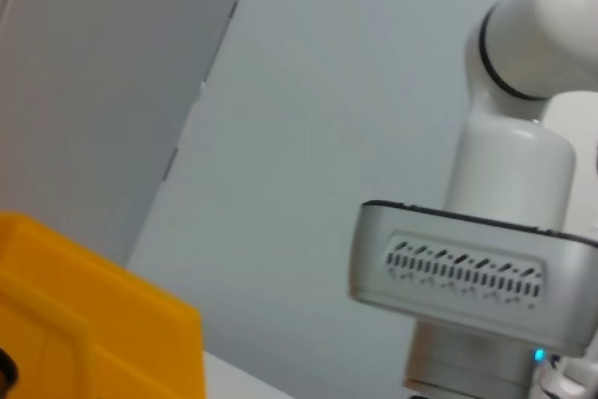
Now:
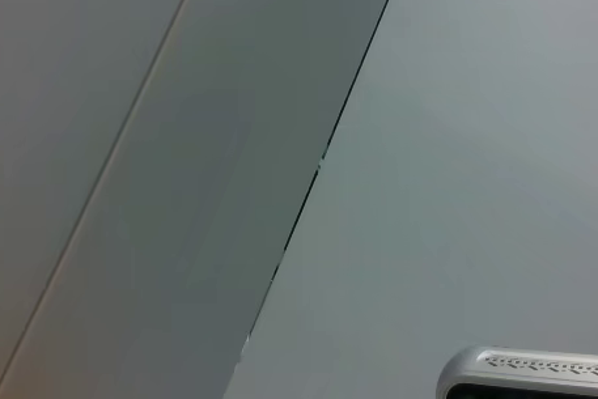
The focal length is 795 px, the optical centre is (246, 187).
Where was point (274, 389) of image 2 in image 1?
[230, 130]
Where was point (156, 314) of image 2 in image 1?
[110, 60]
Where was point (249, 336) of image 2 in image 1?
[205, 79]
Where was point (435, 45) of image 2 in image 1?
out of view
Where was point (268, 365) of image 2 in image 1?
[225, 108]
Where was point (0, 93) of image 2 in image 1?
out of view
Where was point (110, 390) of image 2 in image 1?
[68, 136]
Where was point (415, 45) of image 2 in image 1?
out of view
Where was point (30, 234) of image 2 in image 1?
out of view
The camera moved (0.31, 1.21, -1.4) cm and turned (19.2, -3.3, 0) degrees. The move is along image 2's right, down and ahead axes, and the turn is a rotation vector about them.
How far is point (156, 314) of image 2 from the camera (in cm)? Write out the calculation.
In image 1: (110, 60)
Lens distortion: small
Corrected for the turn = (110, 60) rotated by (-19.2, 3.3, 0) degrees = (157, 329)
Parallax in y = 329 - 314 = 15 px
Pixels from centre = 329 - 187 = 142 px
Depth = (focal length * move down - pixels from centre * move ahead) / parallax = (795 * 1.21 - 142 * (-1.4)) / 15 = (961.95 - (-198.8)) / 15 = 1160.75 / 15 = 77.4 cm
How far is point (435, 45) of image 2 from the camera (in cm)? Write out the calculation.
In image 1: out of view, so can't triangulate
Estimated depth ≈ 104.0 cm
